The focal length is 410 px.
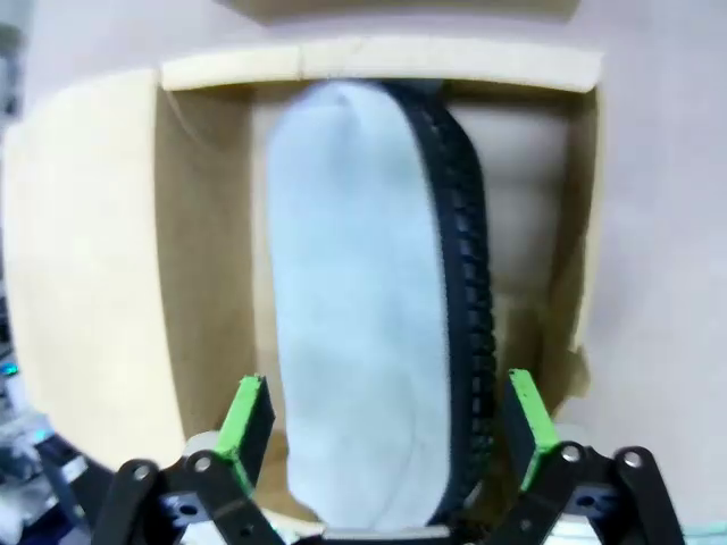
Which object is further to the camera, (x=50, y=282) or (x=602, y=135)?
(x=50, y=282)

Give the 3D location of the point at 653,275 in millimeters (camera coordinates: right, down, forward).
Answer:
(161, -2, 195)

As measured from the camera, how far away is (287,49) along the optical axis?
0.135 meters

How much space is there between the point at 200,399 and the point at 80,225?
11.9 centimetres

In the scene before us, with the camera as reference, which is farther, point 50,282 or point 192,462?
point 50,282

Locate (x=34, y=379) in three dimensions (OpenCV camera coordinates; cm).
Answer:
(-26.3, 7.9, 24.1)

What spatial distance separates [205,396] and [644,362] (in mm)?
261

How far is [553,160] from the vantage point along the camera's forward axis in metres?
0.195

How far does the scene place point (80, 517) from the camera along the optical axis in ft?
4.253

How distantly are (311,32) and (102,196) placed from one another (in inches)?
5.91

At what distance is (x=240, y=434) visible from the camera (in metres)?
0.104

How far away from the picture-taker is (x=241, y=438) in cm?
10.2

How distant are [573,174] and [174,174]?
186 mm

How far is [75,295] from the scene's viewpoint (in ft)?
0.655

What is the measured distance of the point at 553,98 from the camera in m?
0.186

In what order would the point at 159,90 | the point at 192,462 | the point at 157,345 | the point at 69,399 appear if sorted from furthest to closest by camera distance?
the point at 69,399, the point at 157,345, the point at 159,90, the point at 192,462

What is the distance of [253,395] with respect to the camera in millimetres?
122
